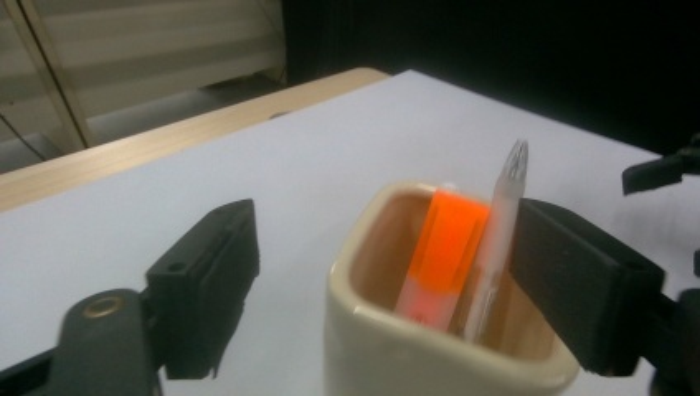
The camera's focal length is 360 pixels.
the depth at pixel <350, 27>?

approximately 129.4 centimetres

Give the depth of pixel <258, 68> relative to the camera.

approximately 173.9 centimetres

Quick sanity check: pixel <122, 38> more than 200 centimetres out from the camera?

no

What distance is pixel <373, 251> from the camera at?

approximately 15.3 centimetres

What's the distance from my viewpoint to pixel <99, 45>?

approximately 120.3 centimetres

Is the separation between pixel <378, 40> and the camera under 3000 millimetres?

yes

